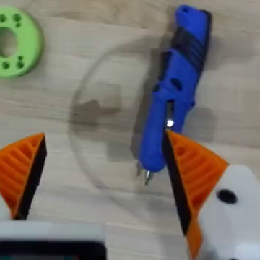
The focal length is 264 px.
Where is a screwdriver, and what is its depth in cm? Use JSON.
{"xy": [180, 72], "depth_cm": 30.9}
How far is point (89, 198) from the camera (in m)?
0.391
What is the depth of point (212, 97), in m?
0.350
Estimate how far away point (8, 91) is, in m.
0.369
